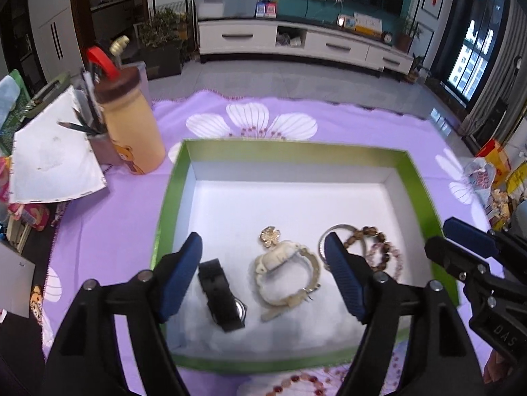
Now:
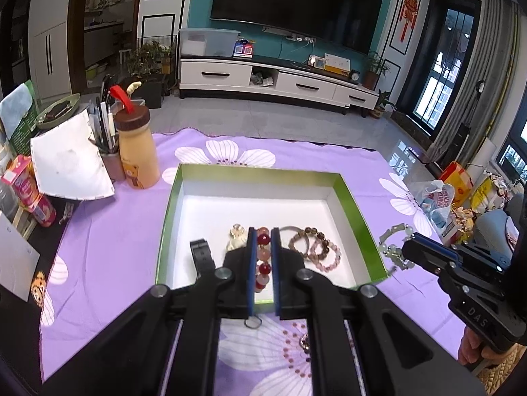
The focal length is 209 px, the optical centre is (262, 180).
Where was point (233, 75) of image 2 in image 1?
[257, 36]
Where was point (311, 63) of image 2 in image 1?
[341, 23]
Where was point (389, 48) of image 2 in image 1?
[421, 11]
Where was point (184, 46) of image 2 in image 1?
[200, 9]
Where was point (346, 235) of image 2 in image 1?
[410, 233]
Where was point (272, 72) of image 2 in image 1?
[300, 32]
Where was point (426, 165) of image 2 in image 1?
[462, 138]
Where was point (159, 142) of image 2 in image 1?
[166, 111]
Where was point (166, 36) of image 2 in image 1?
[179, 2]
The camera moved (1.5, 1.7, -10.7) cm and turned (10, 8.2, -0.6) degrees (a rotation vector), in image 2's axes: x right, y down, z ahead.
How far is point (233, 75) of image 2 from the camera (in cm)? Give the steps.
In image 1: (257, 36)
Lens distortion: too large to triangulate
Depth: about 160.5 cm
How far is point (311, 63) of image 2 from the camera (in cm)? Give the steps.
In image 1: (341, 23)
Lens distortion: too large to triangulate
Depth: about 186.4 cm
